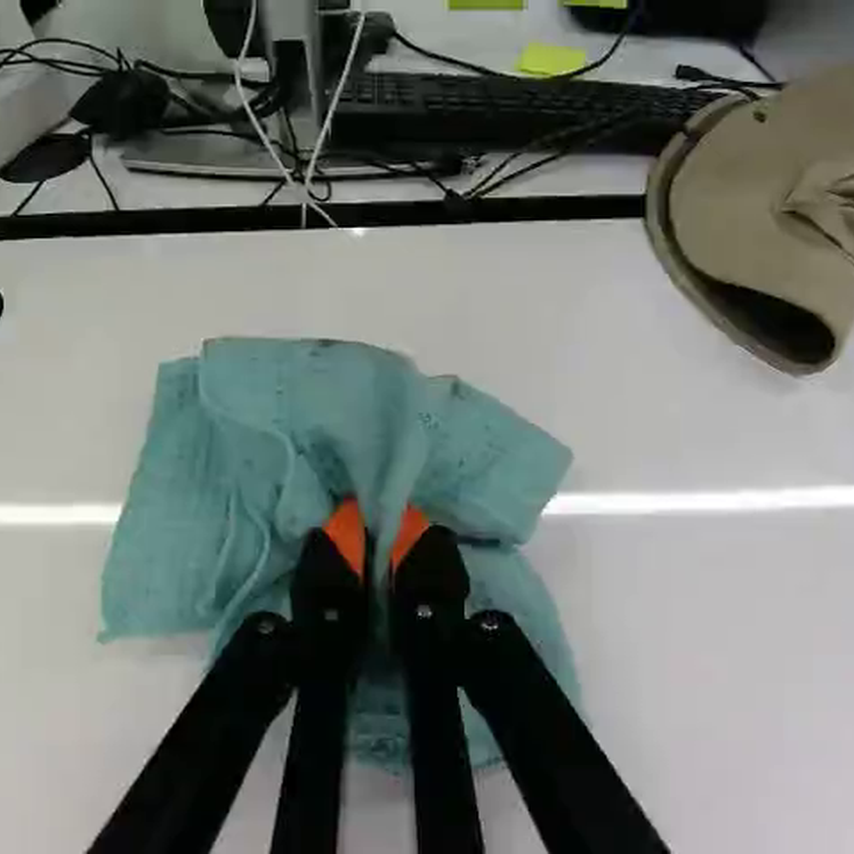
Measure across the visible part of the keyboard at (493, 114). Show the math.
Physical size ≈ 31.8 cm
Edges: (338, 109), (686, 122)
Size in pixels = √((686 − 338)² + (122 − 109)²) = 348 px
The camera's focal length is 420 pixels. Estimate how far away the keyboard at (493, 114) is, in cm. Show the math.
Depth = focal length × physical size ÷ size in pixels = 420 × 31.8 ÷ 348 = 38.4 cm
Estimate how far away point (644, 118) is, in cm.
37.8
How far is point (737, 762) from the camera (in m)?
0.169
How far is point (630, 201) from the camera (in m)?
0.373
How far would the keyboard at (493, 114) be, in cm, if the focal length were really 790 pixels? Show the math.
Depth = focal length × physical size ÷ size in pixels = 790 × 31.8 ÷ 348 = 72.2 cm
